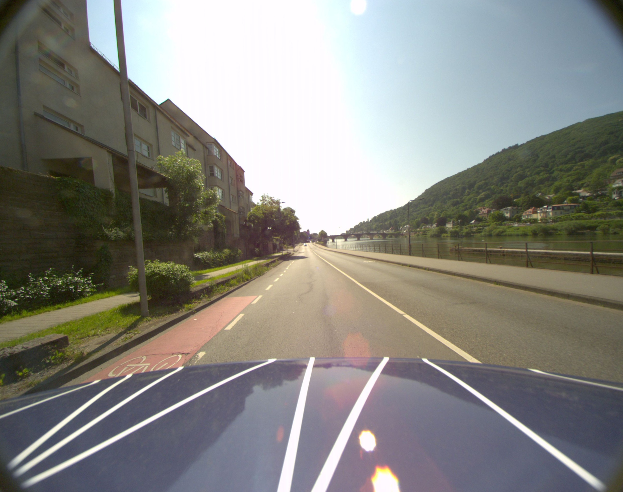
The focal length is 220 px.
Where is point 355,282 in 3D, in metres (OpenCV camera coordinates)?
(1.88, 1.52, 9.63)

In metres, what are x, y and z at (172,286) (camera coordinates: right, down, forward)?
(-3.67, 1.01, 5.72)

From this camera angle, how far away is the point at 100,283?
7.79m

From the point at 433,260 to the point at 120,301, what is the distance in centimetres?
1704

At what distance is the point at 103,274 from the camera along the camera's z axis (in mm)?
7908

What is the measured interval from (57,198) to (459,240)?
80881 mm

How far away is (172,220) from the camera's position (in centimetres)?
1312

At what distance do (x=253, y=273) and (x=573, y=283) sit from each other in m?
12.6

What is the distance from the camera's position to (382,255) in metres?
23.4

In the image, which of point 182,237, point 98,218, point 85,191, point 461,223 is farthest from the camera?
point 461,223

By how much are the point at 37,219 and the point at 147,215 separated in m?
4.32

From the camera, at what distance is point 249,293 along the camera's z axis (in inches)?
331

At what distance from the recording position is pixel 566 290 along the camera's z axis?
6143mm

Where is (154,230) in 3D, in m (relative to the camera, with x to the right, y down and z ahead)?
(-8.15, -0.91, 11.29)

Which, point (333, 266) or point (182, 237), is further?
point (333, 266)

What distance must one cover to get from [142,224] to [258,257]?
71.5 ft

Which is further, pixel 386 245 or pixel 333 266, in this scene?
pixel 386 245

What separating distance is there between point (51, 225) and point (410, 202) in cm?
2239

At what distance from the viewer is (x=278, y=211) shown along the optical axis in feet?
106

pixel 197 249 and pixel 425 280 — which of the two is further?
pixel 197 249

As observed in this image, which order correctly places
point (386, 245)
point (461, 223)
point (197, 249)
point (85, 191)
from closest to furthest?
point (85, 191) < point (197, 249) < point (386, 245) < point (461, 223)

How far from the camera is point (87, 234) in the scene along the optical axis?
8078 millimetres

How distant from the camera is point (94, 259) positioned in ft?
25.2
